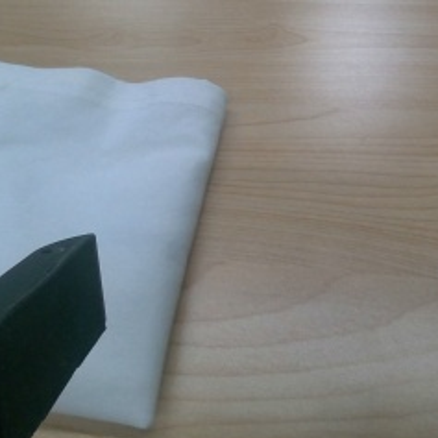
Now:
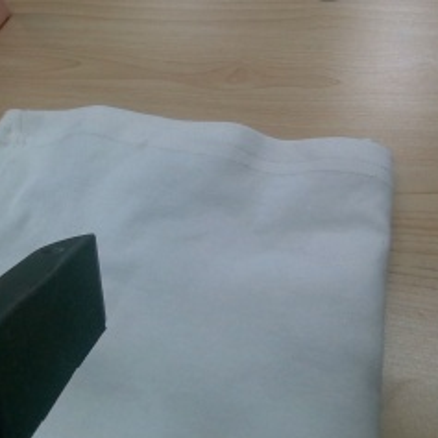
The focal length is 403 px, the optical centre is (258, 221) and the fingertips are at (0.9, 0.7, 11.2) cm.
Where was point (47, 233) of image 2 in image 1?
out of view
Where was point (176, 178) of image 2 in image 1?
[30, 113]
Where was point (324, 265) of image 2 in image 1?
[149, 174]
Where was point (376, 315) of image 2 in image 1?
[186, 209]
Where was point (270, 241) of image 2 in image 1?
[109, 160]
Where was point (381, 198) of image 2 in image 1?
[206, 123]
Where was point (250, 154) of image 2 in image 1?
[100, 94]
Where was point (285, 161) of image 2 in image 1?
[132, 100]
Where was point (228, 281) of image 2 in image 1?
[66, 190]
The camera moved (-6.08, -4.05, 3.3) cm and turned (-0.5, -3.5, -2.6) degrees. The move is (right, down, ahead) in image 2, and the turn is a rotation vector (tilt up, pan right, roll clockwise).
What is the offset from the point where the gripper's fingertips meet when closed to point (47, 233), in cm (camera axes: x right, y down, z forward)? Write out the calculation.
Same point in image 1: out of view, so can't triangulate
Depth by eye ≈ 15.0 cm
Right of the camera = (x - centre x) × depth / focal length = (47 - 258) × 15.0 / 403 = -7.9 cm
Down from the camera = (y - centre y) × depth / focal length = (233 - 221) × 15.0 / 403 = 0.4 cm
From the fingertips = (right, down, depth) - fingertips = (-7.9, 0.4, 15.0) - (0.9, 0.7, 11.2) = (-8.8, -0.3, 3.8) cm
Between the fingers? no
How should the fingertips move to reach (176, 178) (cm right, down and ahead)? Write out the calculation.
Same point in image 1: (30, 113)
Lens distortion: small
Corrected for the turn = (30, 113) rotated by (0.5, 3.5, 2.6) degrees = (66, 103)
Shift in x = 66 - 176 = -110 px
Pixels from centre = 66 - 258 = -192 px
Depth = (focal length × move right - pixels from centre × move ahead) / shift = (403 × (-6.08) - (-192) × 3.3) / (-110) = (-2450.24 - (-633.6)) / (-110) = -1816.64 / (-110) = 16.5 cm
Right of the camera = (x - centre x) × depth / focal length = (176 - 258) × 16.5 / 403 = -3.4 cm
Down from the camera = (y - centre y) × depth / focal length = (178 - 221) × 16.5 / 403 = -1.8 cm
From the fingertips = (right, down, depth) - fingertips = (-3.4, -1.8, 16.5) - (0.9, 0.7, 11.2) = (-4.3, -2.5, 5.3) cm
Between the fingers? no
